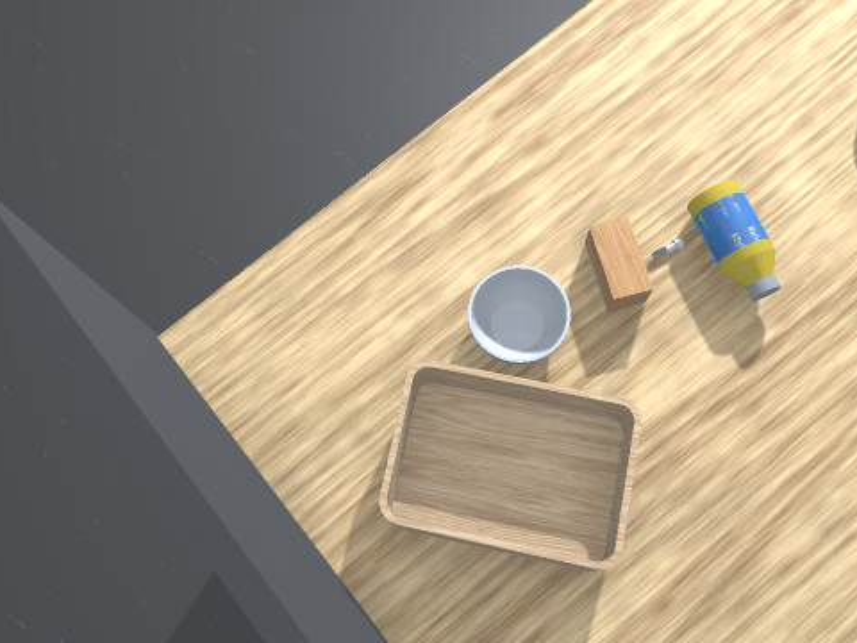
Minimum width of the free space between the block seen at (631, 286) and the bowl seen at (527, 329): 4.3 centimeters
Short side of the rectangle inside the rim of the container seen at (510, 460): 14.2 centimeters
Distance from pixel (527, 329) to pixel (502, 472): 14.7 centimeters
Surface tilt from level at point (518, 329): 0°
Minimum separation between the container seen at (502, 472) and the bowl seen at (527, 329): 2.0 centimeters
